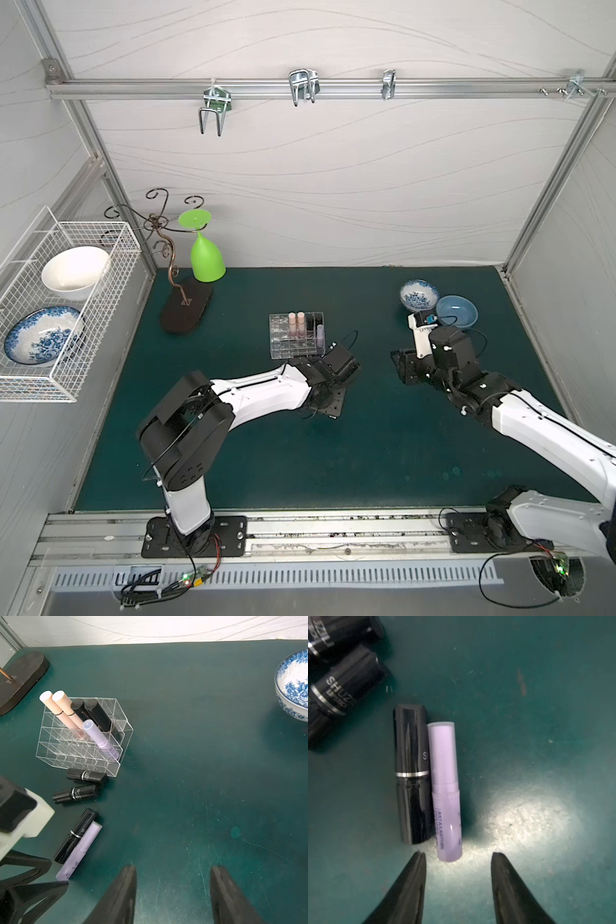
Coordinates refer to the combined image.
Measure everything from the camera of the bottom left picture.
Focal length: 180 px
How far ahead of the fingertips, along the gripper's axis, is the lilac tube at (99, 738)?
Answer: 21 cm
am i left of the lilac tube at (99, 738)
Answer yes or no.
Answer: no
